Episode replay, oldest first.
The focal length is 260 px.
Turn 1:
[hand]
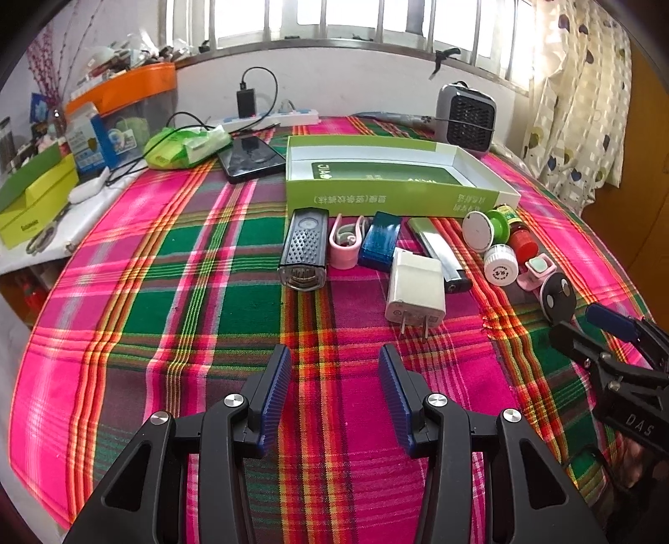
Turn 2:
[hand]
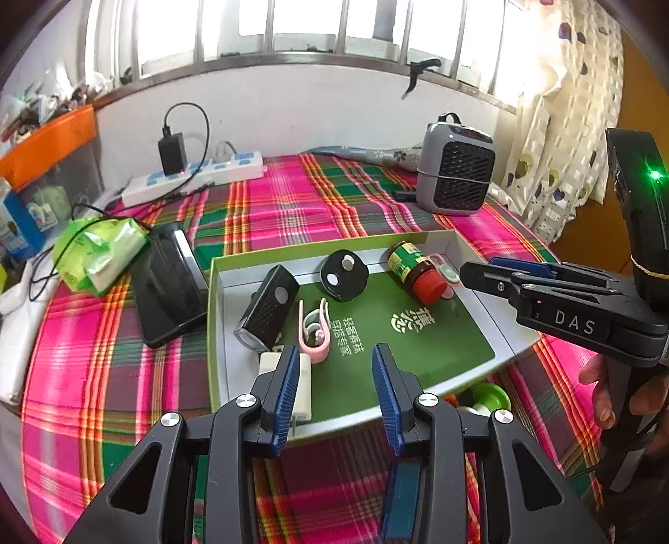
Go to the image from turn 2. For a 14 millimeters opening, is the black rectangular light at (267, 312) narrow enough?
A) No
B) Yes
A

